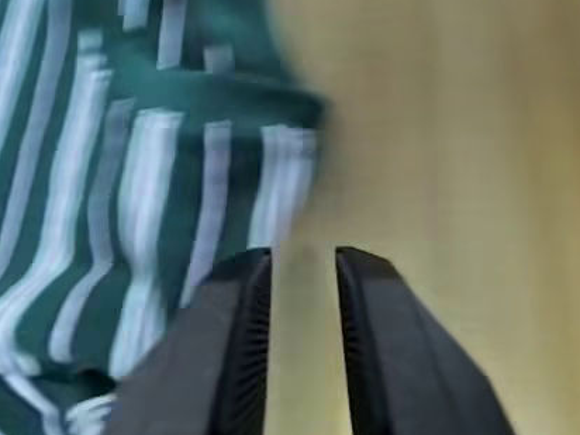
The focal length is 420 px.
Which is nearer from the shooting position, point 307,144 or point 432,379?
point 432,379

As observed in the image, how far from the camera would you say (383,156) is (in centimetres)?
14.8

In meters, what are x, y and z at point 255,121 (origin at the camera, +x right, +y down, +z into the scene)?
(-0.012, -0.033, 0.149)

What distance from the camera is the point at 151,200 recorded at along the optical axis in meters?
0.141

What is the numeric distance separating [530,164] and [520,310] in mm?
48

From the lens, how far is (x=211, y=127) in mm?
148

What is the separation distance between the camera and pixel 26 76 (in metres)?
0.178

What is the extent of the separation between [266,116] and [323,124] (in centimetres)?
2.0

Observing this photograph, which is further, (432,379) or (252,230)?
(252,230)

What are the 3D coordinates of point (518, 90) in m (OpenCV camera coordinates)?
(0.080, -0.044, 0.156)

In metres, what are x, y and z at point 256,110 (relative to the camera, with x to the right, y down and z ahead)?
(-0.012, -0.037, 0.151)

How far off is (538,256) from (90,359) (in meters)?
0.143

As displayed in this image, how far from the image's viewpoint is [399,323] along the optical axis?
67 mm

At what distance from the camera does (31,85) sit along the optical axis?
0.176 metres

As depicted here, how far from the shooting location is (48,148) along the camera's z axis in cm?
16.5

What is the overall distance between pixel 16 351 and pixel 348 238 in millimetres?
113

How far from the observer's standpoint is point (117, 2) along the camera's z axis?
0.182 metres

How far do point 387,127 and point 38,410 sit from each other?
14.7 centimetres

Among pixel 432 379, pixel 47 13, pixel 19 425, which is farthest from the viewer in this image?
pixel 47 13

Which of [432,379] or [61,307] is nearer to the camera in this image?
[432,379]

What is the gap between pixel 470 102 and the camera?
0.495 ft

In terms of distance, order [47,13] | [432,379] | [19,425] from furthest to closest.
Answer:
[47,13]
[19,425]
[432,379]

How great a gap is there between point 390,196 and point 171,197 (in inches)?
2.87
